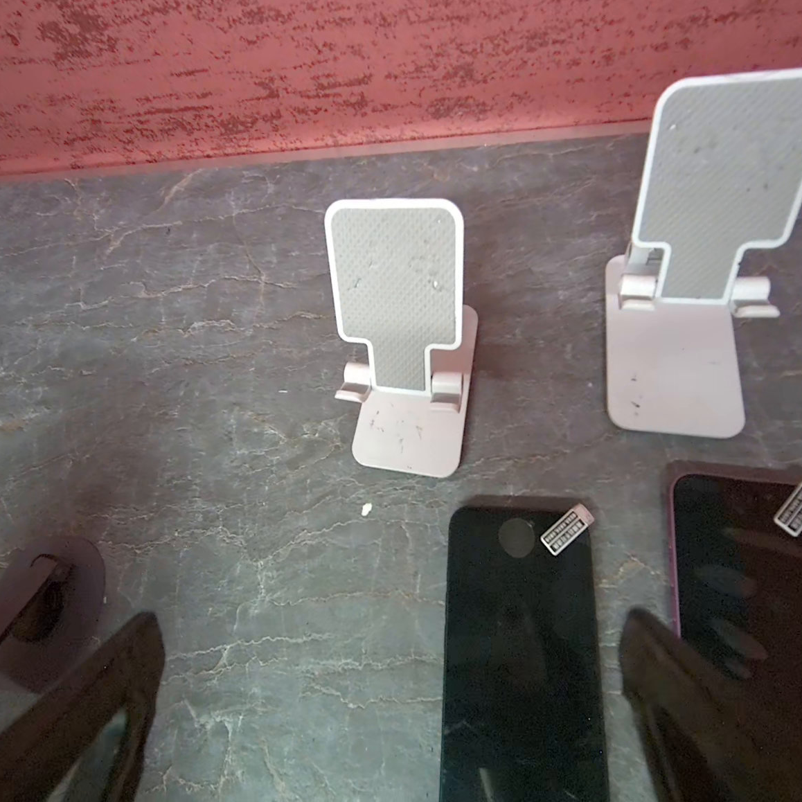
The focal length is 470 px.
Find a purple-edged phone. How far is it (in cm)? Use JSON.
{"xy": [762, 589], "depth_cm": 21.3}
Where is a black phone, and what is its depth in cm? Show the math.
Location: (518, 655)
Opposite edges: (443, 648), (598, 648)
Size in pixels = 598 - 443 = 155 px
Real size ≈ 7.3 cm
Depth = focal length · real size / size in pixels = 470 · 7.3 / 155 = 22.1 cm
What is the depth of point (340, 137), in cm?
43.1
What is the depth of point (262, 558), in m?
0.278
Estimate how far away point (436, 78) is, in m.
0.375
